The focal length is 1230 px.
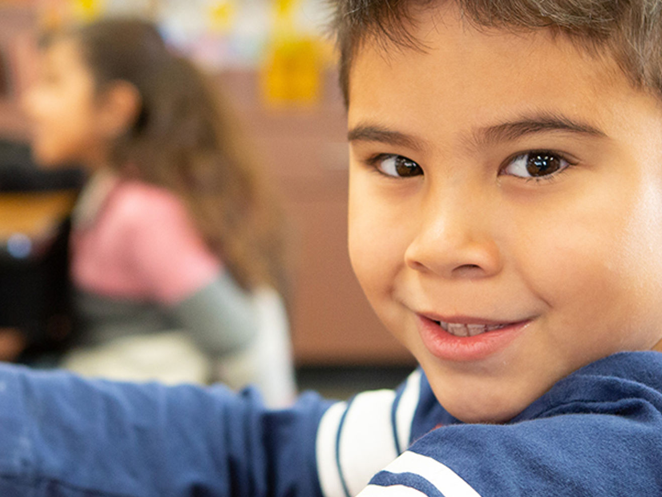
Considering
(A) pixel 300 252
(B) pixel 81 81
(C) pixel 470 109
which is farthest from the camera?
(A) pixel 300 252

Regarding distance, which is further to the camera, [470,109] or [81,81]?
[81,81]

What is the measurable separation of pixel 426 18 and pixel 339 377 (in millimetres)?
3285

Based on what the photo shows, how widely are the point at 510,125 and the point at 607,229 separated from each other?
69mm

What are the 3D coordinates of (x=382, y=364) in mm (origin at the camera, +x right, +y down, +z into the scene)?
(161, 365, 3844)

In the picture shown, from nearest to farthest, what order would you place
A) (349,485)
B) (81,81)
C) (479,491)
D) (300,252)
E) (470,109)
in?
(479,491), (470,109), (349,485), (81,81), (300,252)

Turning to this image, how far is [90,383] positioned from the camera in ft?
2.70

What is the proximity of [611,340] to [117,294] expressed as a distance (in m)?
1.57

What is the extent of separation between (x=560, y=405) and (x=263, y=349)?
5.10 ft

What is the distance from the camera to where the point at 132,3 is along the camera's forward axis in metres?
4.13

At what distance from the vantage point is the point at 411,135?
0.62 meters

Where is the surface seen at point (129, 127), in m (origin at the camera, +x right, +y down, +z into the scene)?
(-0.37, -0.22, 2.30)

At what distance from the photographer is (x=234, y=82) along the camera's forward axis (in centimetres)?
362

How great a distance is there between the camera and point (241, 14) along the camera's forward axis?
13.6 feet

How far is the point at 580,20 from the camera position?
0.60 m

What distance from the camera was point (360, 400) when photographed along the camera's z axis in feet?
2.77

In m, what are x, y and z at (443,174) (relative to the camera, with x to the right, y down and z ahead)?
(0.06, -0.04, 0.61)

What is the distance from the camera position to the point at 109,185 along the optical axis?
216cm

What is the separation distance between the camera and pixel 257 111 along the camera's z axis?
3.61m

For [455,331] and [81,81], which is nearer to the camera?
[455,331]

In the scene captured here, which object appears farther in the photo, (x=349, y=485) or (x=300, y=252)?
(x=300, y=252)

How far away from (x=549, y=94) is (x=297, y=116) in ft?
9.95

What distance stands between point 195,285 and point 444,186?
4.75 feet
